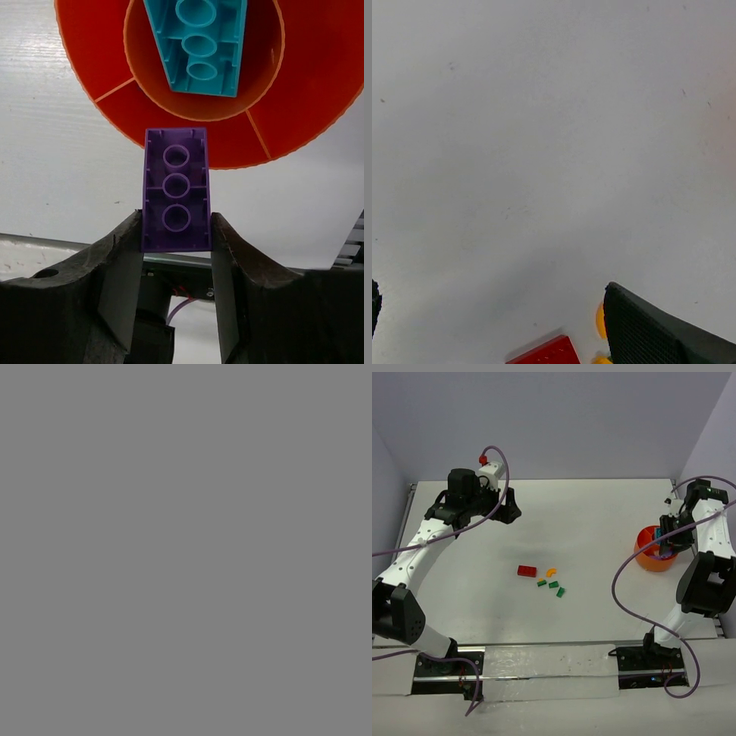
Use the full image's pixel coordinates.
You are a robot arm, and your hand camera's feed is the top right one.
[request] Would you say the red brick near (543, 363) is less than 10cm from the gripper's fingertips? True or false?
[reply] false
